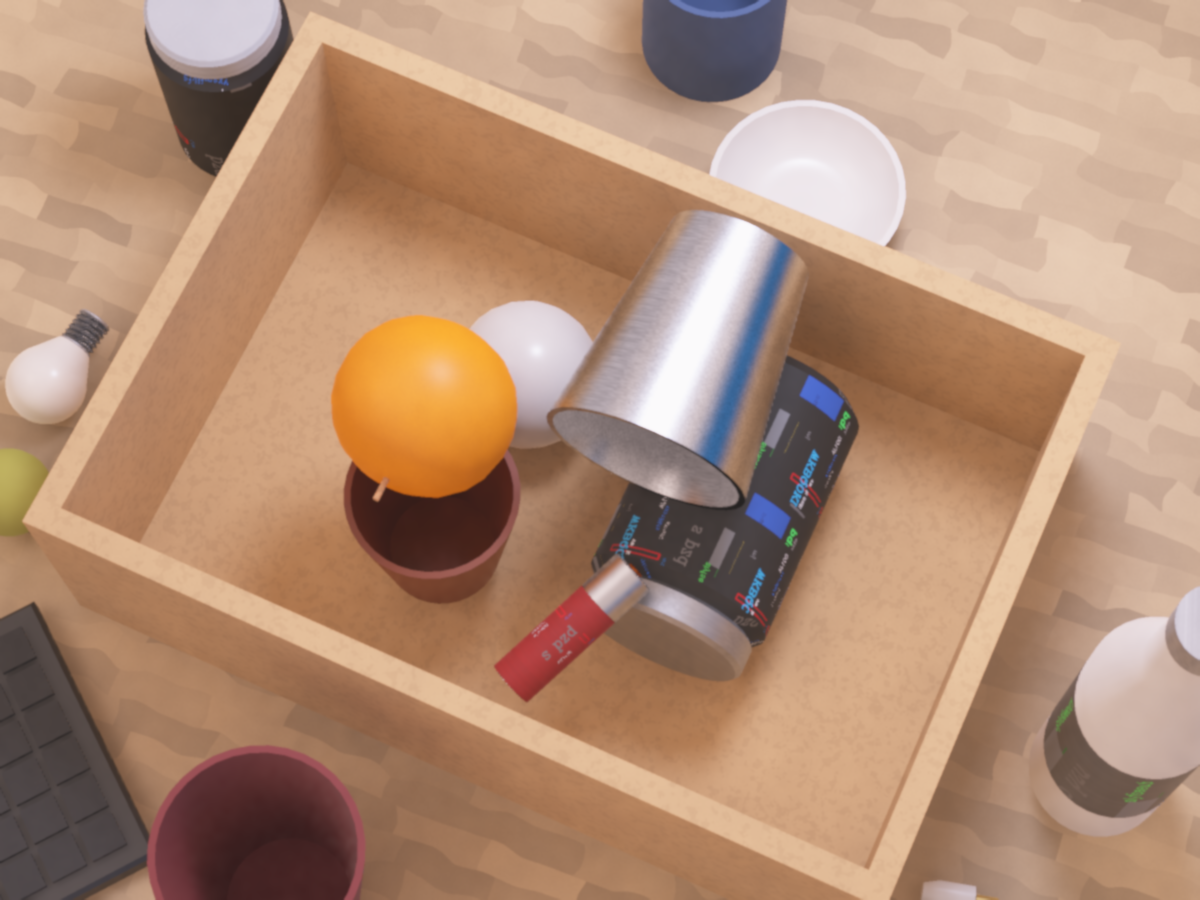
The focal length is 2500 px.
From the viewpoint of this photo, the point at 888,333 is 110.9cm away.
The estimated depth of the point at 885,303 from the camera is 108.3cm.
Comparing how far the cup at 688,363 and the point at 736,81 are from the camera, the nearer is the cup at 688,363.
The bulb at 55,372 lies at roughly 113.3cm from the camera.
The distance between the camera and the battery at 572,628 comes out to 103.2cm.
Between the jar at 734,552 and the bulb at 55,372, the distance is 32.4cm.
